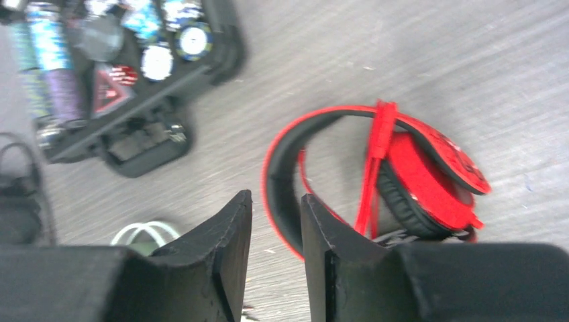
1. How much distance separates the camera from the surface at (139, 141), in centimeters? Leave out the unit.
37
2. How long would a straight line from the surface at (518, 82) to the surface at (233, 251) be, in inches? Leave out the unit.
10
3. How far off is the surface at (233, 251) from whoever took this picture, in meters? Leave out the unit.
0.10
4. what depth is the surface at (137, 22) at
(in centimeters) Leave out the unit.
32
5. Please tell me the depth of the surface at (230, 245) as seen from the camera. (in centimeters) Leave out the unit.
10
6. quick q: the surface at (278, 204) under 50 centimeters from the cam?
yes
